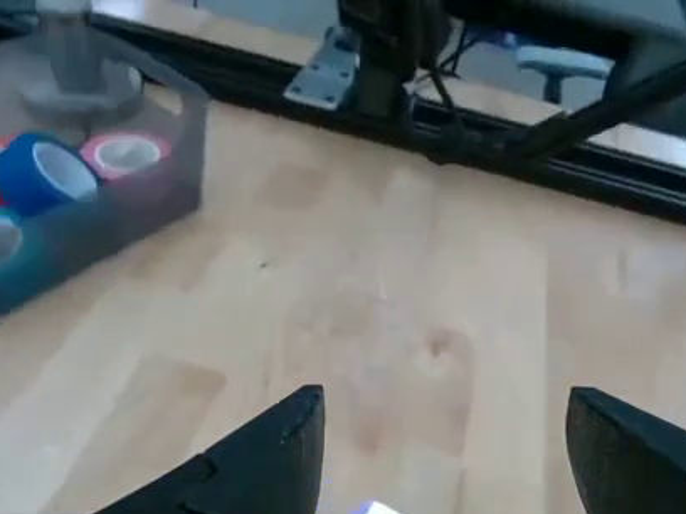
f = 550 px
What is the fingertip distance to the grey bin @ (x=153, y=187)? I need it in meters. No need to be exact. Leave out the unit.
0.31
